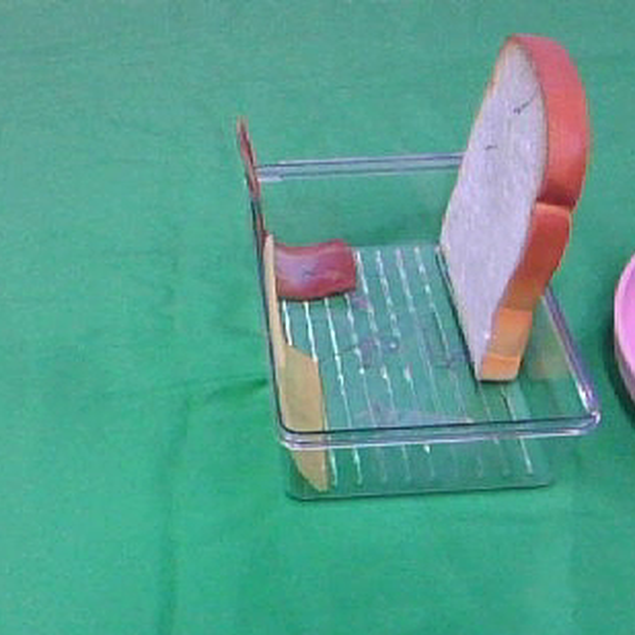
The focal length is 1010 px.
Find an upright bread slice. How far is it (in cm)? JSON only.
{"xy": [518, 194], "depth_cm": 43.1}
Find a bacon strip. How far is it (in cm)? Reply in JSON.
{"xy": [313, 268], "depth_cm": 52.8}
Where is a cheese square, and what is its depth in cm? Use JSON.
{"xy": [305, 403], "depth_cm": 46.8}
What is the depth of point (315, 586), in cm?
41.7
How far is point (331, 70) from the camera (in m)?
0.676
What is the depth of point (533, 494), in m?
0.449
